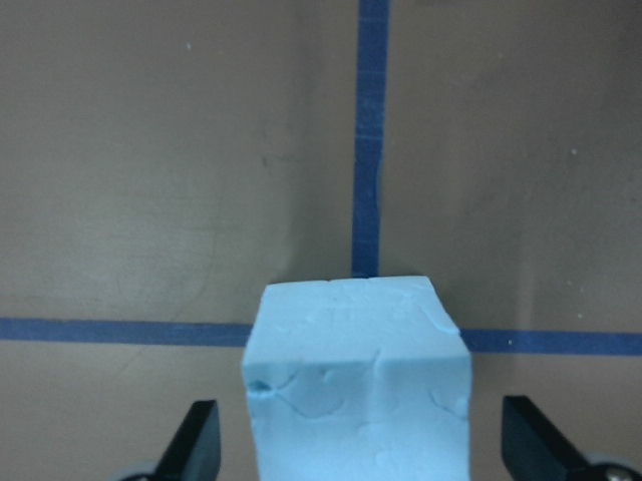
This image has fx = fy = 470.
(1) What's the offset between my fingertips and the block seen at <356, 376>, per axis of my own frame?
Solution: Left by 0.1 inches; up by 1.0 inches; back by 1.4 inches.
